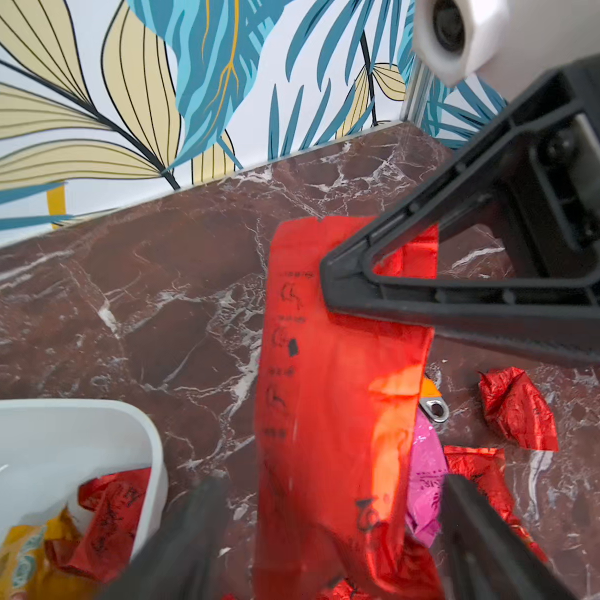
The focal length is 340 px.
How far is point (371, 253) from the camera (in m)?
0.09
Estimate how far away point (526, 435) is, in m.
0.30
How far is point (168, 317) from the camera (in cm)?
36.5
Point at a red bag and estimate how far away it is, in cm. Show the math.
Location: (340, 367)
Edge pixels: (256, 409), (417, 407)
Size in pixels = sqrt((417 - 256)**2 + (409 - 407)**2) = 161 px
Actual size ~ 4.4 cm
Depth = focal length * actual size / size in pixels = 340 * 4.4 / 161 = 9.3 cm
